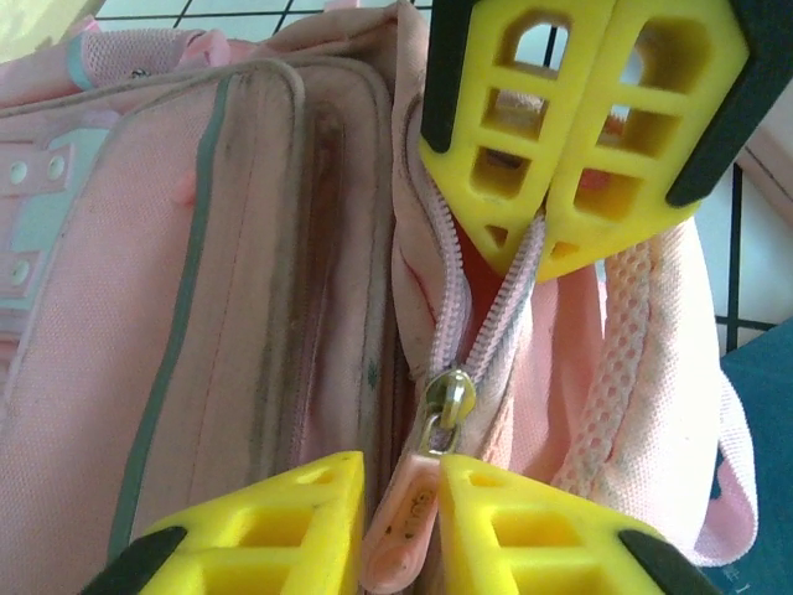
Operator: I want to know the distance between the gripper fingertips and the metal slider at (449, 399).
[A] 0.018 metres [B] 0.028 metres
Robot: A
